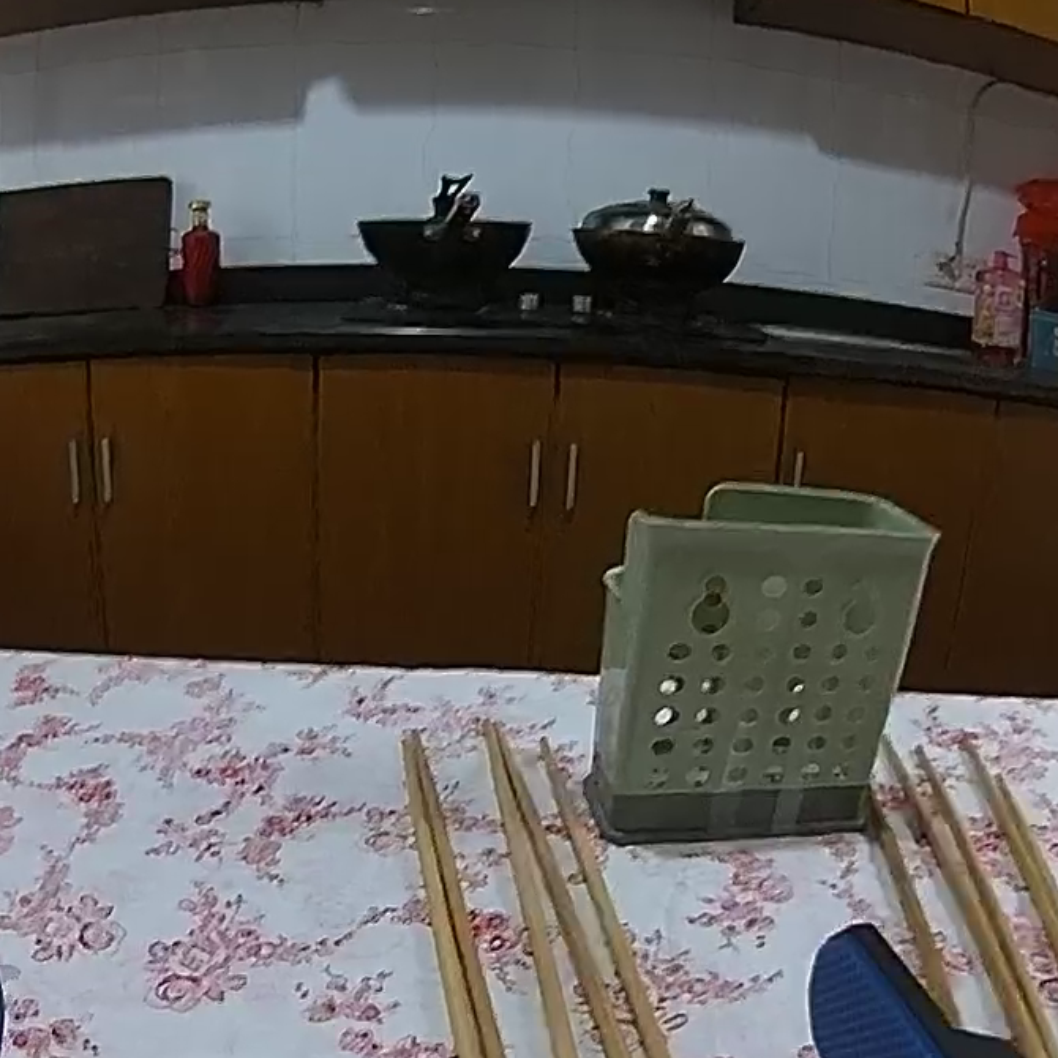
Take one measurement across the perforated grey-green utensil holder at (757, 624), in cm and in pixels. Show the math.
True size ≈ 15.6 cm
Edge pixels: (747, 837), (777, 487)
Apparent size = √((777 - 747)² + (837 - 487)²) = 351 px
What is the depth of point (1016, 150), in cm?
172.7
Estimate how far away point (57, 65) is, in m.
1.799
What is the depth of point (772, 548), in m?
0.356
